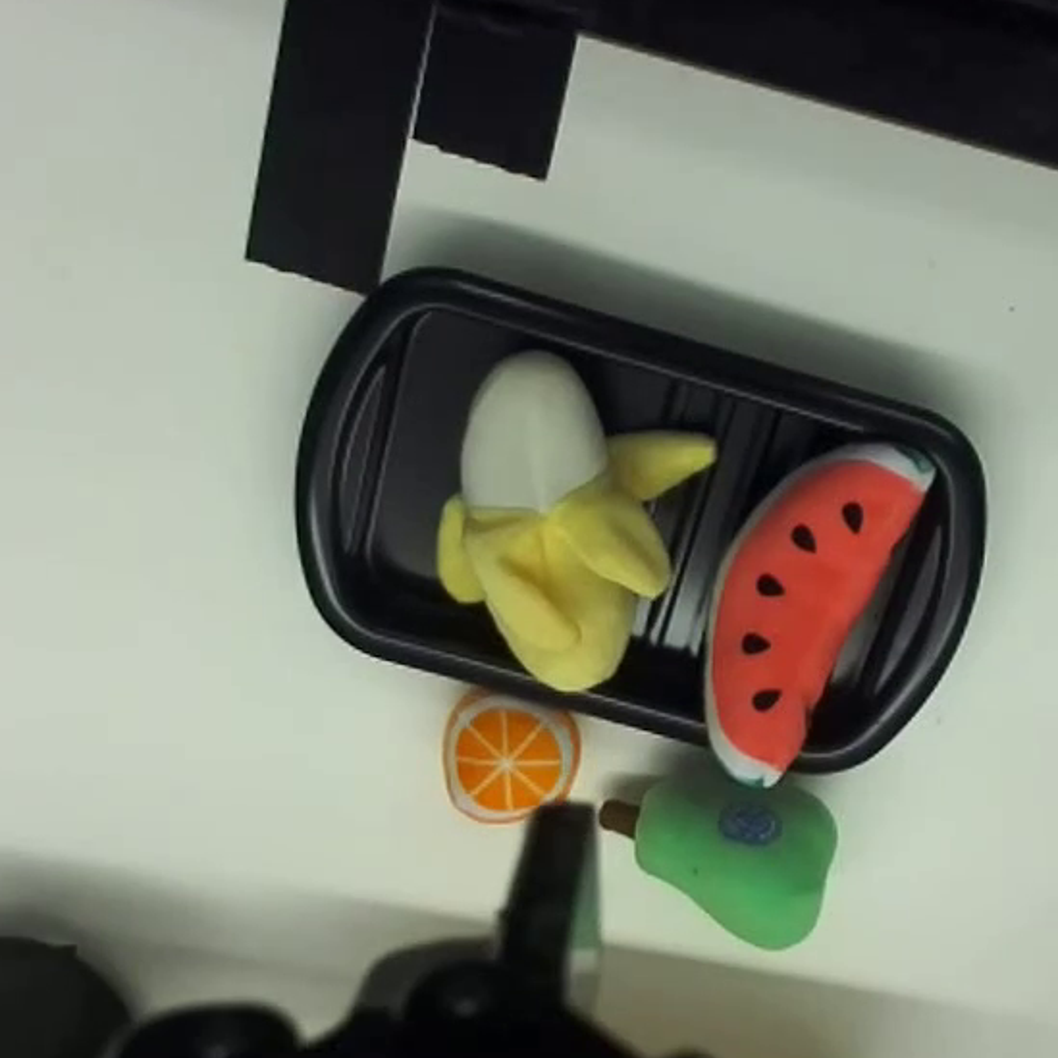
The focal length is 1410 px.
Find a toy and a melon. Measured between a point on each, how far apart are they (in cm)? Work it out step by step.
Toy: pixel (552, 554), depth ≈ 50.9 cm
Melon: pixel (810, 557), depth ≈ 51.5 cm
Offset across the image ≈ 9.3 cm
Depth offset = 51.5 - 50.9 = 0.6 cm
Total distance = sqrt(offset across the image^2 + depth offset^2) = sqrt(9.3^2 + 0.6^2) = 9.3 cm
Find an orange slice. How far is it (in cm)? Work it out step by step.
Pixel: (509, 737)
Opposite edges: (443, 748), (576, 775)
Size in the image = sqrt((576 - 443)^2 + (775 - 748)^2) = 136 px
Actual size ≈ 5.4 cm
Distance from the camera = focal length * actual size / size in the image = 1410 * 5.4 / 136 = 56.0 cm
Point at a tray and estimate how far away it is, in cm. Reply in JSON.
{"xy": [440, 322], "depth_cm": 51.9}
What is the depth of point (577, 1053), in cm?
10.7
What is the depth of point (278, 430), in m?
0.546
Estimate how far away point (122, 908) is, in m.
0.635
